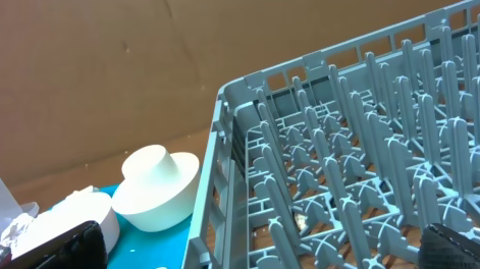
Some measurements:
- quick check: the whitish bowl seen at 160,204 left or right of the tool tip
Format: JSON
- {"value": "left"}
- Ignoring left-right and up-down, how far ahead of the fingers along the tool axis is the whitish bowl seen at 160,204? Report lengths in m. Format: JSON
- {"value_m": 0.238}
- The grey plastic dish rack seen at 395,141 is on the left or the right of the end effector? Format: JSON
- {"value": "right"}
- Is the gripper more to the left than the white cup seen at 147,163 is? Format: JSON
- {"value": false}
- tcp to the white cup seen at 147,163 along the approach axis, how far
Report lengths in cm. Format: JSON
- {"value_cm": 27.3}
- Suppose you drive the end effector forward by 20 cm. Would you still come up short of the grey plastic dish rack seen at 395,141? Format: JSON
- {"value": false}
